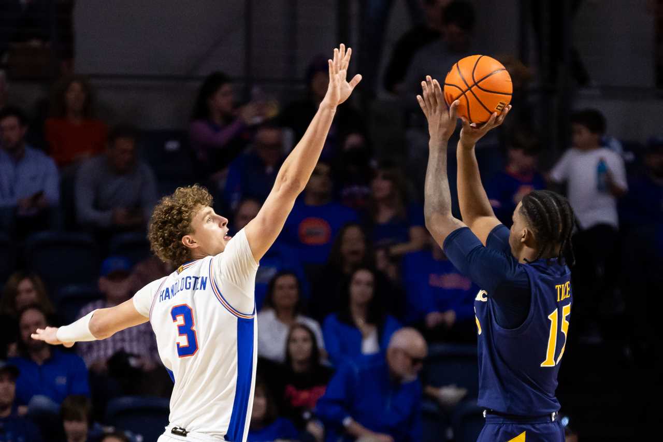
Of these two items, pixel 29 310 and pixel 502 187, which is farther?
pixel 502 187

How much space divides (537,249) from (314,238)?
9150 mm

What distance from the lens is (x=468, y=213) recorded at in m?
8.96

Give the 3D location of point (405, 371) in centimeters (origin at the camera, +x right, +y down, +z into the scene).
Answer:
(55, 112, 1471)

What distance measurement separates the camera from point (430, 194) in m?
8.20

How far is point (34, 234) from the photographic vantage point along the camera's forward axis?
16594 mm

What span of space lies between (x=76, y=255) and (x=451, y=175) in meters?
3.59

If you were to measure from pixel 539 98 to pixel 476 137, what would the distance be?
12.1 meters

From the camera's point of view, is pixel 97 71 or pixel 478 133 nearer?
pixel 478 133

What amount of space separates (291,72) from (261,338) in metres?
6.10

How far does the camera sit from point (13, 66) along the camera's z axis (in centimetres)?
1886

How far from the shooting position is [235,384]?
7.69 m

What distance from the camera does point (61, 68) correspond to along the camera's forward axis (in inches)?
746

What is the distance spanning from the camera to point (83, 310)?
598 inches

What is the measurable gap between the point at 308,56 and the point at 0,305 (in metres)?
6.67

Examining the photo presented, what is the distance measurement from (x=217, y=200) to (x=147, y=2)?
3.09m

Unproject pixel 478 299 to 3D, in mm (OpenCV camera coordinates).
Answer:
(622, 332, 8352)

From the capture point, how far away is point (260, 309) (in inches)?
609

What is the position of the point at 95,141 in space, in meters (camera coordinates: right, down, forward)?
(-2.15, -0.72, 18.08)

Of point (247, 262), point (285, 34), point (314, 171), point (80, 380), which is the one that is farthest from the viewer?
point (285, 34)

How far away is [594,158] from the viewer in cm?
1784

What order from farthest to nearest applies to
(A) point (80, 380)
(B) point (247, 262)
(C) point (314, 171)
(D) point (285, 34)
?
(D) point (285, 34) → (C) point (314, 171) → (A) point (80, 380) → (B) point (247, 262)
